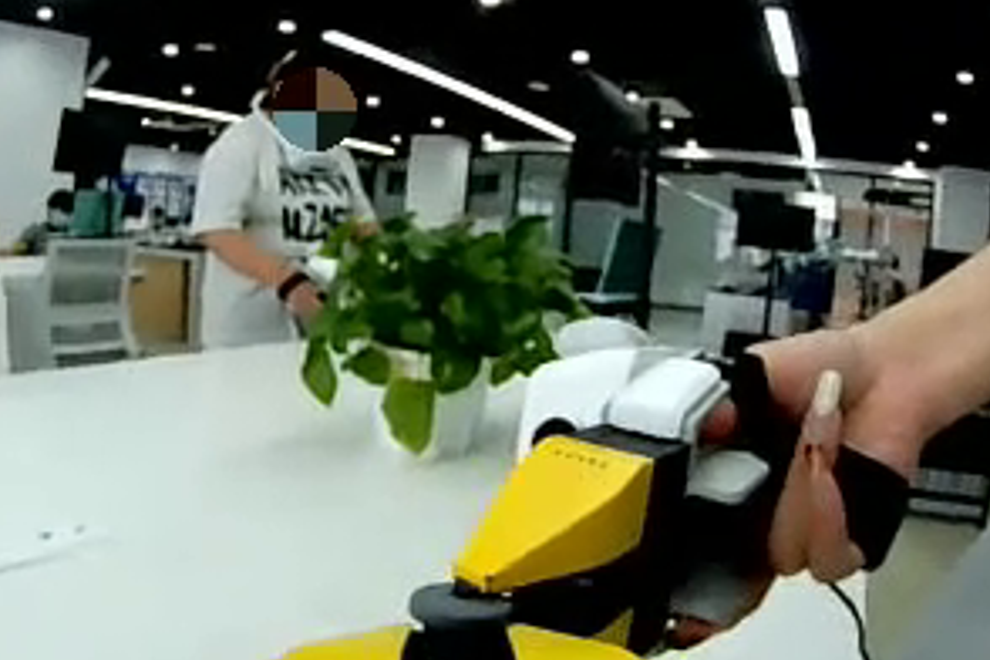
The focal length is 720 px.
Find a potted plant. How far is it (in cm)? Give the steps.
Pixel: (436, 314)
Edges: (442, 230), (442, 452)
Apparent size = 452 − 230 = 222 px
Physical size ≈ 25.6 cm
Distance = focal length × physical size / apparent size = 720 × 25.6 / 222 = 83.0 cm
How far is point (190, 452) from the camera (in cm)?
77.2
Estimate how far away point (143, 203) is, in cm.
494.6
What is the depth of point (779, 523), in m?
0.197
